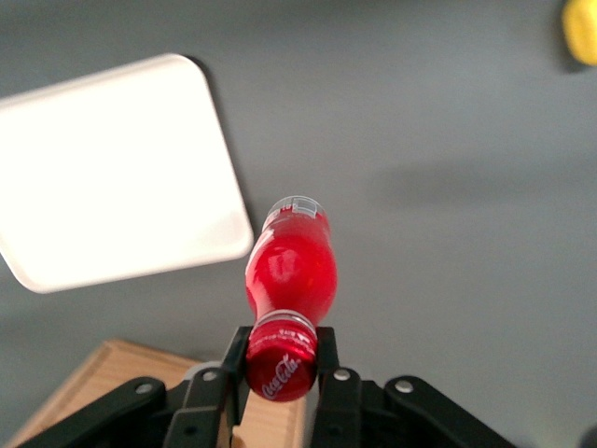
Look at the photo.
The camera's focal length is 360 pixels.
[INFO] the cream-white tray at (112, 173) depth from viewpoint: 0.472 m
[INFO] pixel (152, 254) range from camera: 0.513 m
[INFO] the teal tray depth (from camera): No teal tray in view
